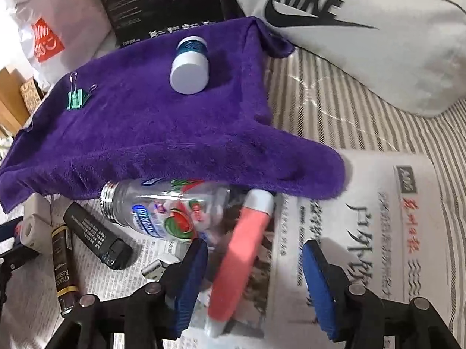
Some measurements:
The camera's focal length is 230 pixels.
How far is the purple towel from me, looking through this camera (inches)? 7.2 inches.
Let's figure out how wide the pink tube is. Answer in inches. 0.6 inches.
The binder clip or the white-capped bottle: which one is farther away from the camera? The binder clip.
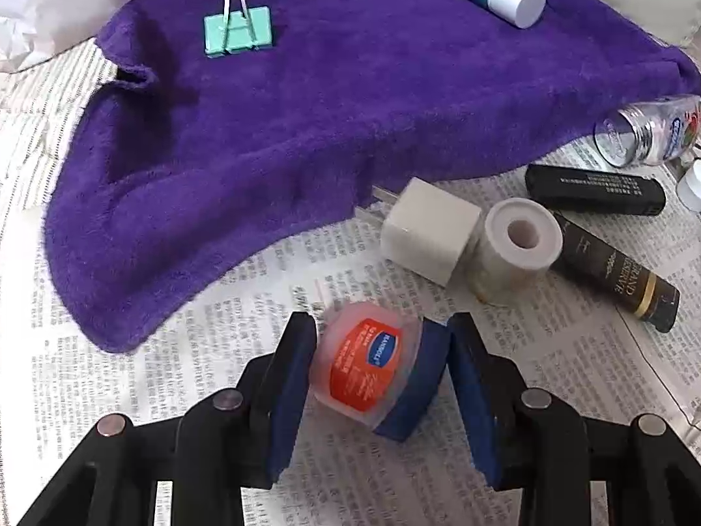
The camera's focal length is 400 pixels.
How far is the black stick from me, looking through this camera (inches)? 6.5 inches.
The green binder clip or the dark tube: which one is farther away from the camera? The green binder clip.
